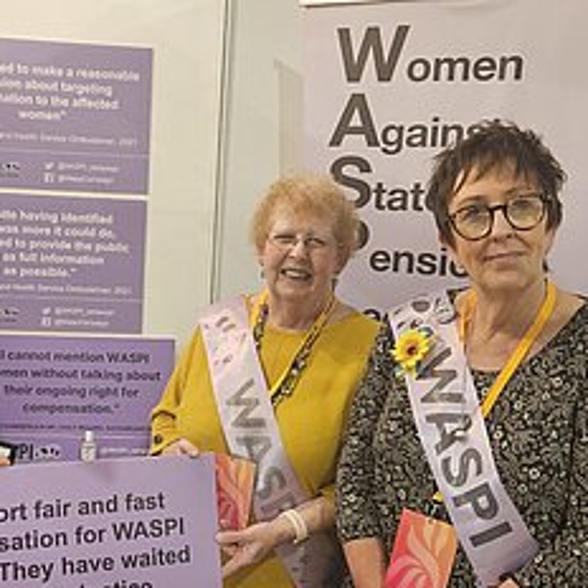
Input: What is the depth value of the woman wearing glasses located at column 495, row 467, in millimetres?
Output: Looks like 1372 millimetres.
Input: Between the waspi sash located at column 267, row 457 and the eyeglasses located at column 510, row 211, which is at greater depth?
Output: The waspi sash is the farther one.
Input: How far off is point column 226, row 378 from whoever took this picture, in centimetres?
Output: 178.1 centimetres or so.
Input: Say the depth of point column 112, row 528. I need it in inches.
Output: Approximately 58.5 inches.
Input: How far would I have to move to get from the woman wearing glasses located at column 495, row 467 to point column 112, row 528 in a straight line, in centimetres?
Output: Around 54.7 centimetres.
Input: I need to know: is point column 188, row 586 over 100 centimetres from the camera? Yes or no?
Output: Yes
